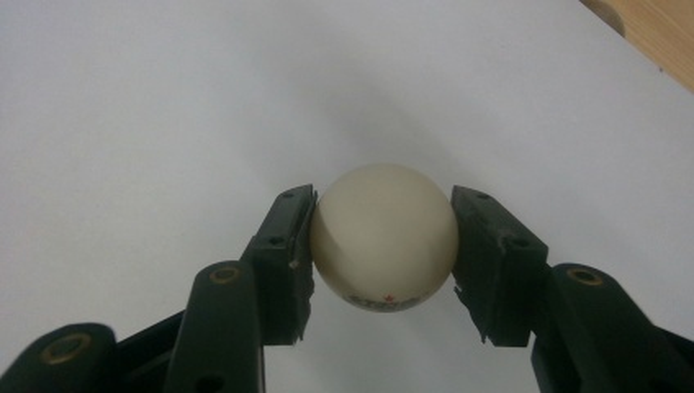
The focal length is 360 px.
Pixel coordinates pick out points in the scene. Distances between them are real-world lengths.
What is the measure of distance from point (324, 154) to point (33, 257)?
0.526ft

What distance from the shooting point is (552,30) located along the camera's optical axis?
23.6 cm

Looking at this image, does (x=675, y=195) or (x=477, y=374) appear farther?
(x=675, y=195)

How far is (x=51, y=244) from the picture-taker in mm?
183

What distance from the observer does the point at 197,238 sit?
191mm

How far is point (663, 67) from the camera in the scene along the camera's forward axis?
0.251 metres

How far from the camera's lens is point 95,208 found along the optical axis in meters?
0.188

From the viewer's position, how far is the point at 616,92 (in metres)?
0.231

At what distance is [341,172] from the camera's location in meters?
0.204

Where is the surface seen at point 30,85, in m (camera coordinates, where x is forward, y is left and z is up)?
(0.196, 0.175, 0.061)

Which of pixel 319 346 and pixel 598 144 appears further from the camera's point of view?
pixel 598 144

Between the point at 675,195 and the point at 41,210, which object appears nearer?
the point at 41,210

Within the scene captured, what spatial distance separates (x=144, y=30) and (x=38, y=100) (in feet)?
0.228

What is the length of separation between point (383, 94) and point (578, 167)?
129mm

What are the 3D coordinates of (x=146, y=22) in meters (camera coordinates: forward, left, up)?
(0.209, 0.118, 0.103)

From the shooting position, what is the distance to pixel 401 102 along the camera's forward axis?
0.216 meters

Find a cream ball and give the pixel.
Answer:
[382, 238]

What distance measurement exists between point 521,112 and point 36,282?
0.943 feet
